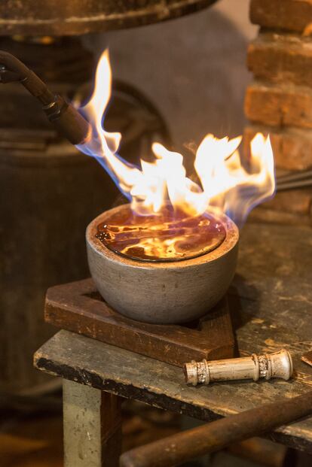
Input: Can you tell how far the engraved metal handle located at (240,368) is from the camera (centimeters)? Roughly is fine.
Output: 126 centimeters
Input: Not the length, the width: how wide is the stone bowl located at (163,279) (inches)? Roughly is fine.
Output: 6 inches
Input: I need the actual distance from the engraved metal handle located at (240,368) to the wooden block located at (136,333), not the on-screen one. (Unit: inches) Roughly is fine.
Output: 5 inches
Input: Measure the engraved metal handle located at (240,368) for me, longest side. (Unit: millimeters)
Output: 112 millimeters
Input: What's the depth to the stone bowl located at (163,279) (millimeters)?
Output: 1255 millimeters
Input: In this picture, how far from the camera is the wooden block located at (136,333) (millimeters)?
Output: 1297 millimeters
